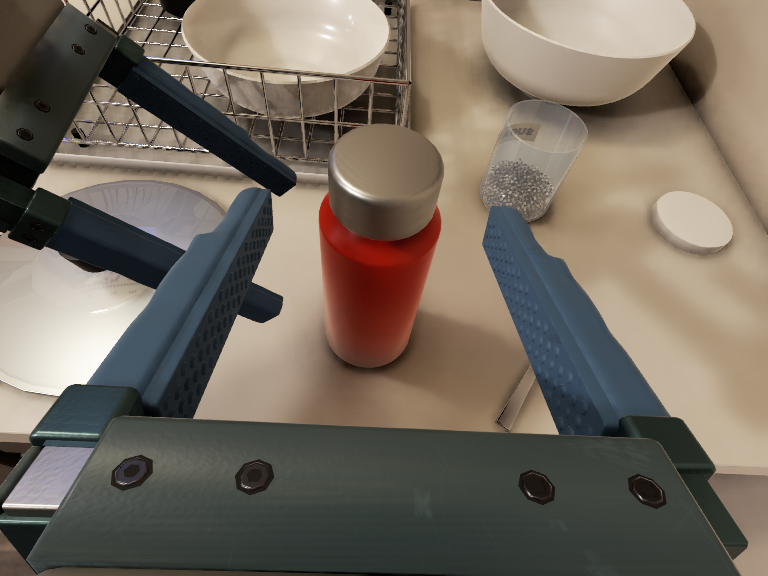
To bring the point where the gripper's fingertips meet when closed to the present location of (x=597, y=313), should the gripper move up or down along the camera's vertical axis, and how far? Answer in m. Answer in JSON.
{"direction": "down", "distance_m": 0.033}

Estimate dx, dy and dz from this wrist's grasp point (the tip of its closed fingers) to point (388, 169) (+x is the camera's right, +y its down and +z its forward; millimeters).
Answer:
(3, -28, 36)

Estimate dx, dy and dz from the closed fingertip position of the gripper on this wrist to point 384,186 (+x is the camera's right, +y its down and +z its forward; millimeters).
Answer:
(1, -19, 30)

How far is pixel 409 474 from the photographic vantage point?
0.058m

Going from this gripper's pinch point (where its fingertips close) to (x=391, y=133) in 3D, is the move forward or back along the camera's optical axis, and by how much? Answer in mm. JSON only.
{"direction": "forward", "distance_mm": 50}

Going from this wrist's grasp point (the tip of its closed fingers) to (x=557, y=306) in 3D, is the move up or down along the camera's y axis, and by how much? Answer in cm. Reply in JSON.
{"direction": "down", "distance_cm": 3.1}

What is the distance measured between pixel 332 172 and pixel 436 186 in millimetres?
48

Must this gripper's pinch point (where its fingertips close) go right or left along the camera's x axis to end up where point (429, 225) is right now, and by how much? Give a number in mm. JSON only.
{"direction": "right", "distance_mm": 25}

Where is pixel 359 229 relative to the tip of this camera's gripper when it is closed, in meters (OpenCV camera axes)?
(-0.011, -0.001, 0.044)

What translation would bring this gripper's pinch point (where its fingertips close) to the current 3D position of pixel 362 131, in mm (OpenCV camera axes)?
(-9, -50, 49)

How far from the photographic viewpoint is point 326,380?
33.2cm

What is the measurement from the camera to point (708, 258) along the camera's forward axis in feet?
1.413

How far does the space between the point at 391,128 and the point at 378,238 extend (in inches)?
2.21

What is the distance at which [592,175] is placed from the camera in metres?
0.483

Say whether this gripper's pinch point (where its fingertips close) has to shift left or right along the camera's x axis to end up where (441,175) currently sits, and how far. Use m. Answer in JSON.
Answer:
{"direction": "right", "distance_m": 0.028}

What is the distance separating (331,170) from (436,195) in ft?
0.166

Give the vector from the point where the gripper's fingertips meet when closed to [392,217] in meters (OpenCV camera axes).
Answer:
(0.005, -0.006, 0.034)

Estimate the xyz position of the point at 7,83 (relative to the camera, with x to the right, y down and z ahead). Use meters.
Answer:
(-0.130, -0.070, 0.150)

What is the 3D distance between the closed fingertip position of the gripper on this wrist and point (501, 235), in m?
0.046

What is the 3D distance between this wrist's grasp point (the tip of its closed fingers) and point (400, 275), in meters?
0.070
